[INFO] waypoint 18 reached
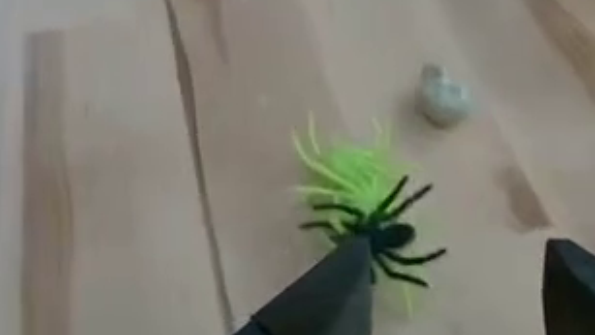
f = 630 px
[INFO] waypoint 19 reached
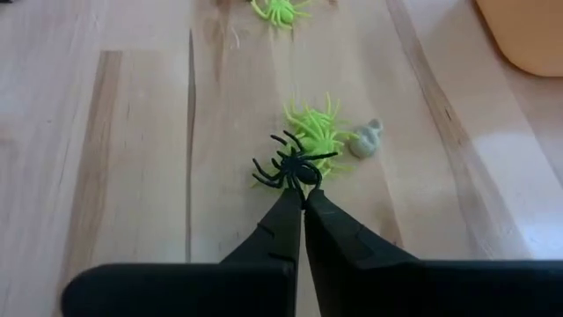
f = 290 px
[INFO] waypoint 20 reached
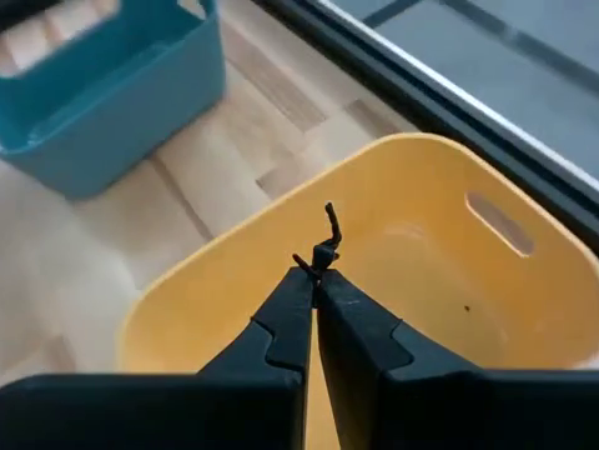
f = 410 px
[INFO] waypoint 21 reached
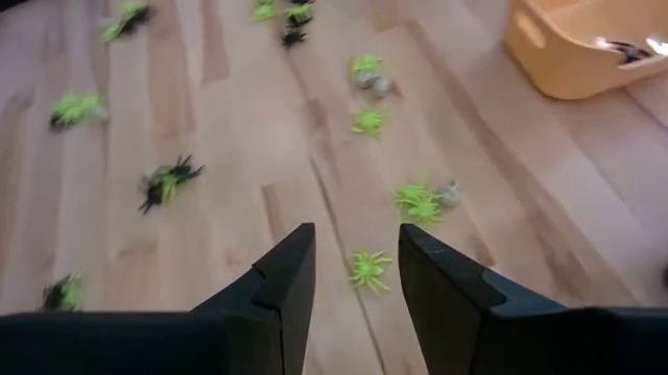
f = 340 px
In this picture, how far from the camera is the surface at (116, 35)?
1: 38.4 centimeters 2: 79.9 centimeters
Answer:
1
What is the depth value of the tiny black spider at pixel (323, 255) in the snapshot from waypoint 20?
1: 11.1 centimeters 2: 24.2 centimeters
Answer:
1
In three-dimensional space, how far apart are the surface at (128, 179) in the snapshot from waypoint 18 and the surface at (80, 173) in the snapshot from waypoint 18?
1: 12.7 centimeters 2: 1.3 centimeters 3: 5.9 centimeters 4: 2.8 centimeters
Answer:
2
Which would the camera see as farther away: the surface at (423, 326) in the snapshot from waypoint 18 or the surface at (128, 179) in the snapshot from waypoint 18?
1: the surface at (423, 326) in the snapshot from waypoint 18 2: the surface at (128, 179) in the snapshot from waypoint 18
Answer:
2
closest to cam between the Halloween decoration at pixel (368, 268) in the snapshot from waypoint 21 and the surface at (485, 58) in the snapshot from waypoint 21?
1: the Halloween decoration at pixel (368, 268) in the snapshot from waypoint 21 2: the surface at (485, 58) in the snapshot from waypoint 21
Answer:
1
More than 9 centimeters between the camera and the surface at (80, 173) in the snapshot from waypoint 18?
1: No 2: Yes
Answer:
2
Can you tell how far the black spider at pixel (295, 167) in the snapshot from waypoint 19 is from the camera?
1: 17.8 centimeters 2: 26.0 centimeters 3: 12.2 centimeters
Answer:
3
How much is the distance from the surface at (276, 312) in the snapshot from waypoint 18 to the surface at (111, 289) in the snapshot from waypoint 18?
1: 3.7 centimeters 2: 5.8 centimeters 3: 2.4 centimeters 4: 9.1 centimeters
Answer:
4
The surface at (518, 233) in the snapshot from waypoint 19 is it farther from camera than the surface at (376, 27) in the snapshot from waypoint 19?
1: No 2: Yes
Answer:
1
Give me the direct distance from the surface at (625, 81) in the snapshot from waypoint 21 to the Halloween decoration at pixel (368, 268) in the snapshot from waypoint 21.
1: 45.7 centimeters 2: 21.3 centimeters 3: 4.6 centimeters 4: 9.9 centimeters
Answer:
2
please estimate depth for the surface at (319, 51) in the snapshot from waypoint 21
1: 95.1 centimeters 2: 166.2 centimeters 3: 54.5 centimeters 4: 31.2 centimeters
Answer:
4
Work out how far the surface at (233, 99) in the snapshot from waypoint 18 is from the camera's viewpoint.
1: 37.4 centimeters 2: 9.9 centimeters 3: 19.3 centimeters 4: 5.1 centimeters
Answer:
3
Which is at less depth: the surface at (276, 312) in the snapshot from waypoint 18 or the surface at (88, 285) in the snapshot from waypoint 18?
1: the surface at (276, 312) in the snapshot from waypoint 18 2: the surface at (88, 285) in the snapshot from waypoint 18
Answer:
1
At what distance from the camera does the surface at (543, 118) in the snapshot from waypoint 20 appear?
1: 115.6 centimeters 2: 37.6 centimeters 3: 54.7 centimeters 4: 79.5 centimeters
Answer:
1
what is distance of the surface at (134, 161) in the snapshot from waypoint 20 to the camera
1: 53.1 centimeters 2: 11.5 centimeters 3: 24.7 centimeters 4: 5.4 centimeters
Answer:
3
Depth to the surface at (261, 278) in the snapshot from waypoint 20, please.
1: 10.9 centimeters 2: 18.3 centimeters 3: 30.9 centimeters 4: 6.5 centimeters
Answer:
2
